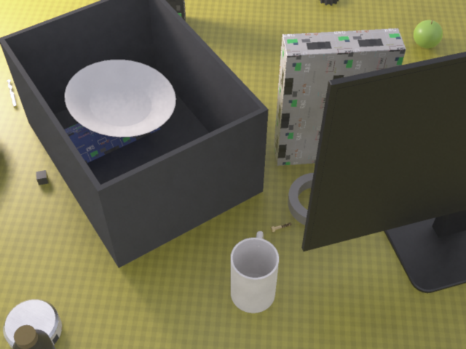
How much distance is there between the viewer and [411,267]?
1101mm

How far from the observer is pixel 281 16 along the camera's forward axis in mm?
1529

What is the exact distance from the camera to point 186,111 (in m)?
1.334

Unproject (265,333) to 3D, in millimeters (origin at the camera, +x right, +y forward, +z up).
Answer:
(52, 1038, -254)

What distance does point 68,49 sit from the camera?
1.236m

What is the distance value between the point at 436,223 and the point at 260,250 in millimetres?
327

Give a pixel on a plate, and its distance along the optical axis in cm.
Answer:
(120, 98), 119.0 cm

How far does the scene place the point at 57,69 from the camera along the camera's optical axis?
125.5cm

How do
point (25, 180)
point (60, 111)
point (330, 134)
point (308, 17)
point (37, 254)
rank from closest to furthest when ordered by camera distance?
point (330, 134), point (37, 254), point (25, 180), point (60, 111), point (308, 17)

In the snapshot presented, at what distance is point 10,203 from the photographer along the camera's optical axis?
119.4 centimetres

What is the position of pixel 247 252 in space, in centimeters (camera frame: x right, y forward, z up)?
(2.4, 104.5, -12.6)

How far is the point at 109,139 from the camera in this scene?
1.183 metres

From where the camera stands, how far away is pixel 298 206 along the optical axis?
1.161 meters

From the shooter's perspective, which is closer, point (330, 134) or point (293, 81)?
point (330, 134)

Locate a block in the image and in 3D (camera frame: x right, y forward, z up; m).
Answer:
(42, 177), at (-0.353, 1.208, -0.006)

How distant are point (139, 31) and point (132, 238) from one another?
457mm

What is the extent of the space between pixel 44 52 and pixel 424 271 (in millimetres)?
785

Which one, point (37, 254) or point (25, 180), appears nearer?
point (37, 254)

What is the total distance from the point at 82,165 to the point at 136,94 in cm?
27.6
